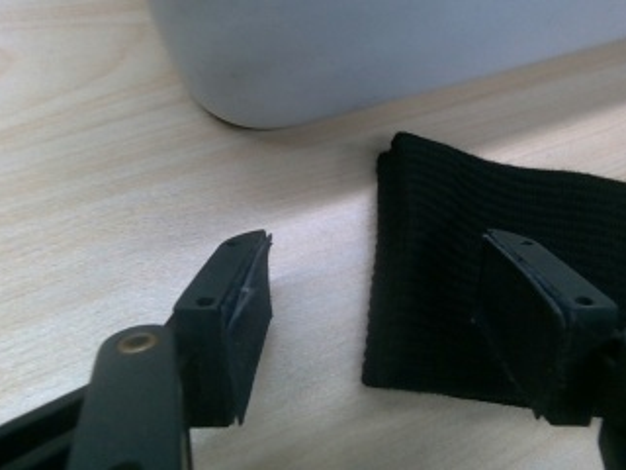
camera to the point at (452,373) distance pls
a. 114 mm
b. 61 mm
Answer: a
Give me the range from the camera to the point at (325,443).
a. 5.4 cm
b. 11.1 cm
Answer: b
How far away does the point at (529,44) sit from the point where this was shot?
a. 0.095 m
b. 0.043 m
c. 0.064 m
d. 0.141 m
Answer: d
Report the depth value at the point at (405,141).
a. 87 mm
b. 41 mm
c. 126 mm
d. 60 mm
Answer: c
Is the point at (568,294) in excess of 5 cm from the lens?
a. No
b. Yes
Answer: b
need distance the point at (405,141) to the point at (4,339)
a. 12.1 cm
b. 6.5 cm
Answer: a
